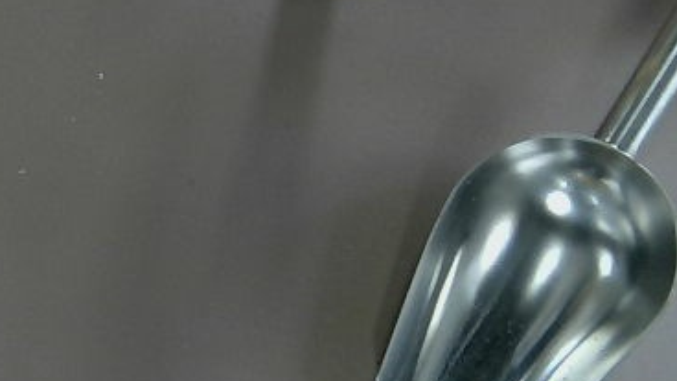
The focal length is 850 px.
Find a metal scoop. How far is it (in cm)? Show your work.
Location: (547, 264)
Edges: (514, 146), (674, 273)
Span in pixels = √((674 − 514)² + (273 − 146)²) = 204 px
Real span ≈ 8.3 cm
Depth = focal length × real span ÷ span in pixels = 850 × 8.3 ÷ 204 = 34.6 cm
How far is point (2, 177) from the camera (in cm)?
38.9
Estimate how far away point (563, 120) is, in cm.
39.3
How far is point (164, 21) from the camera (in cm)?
39.7
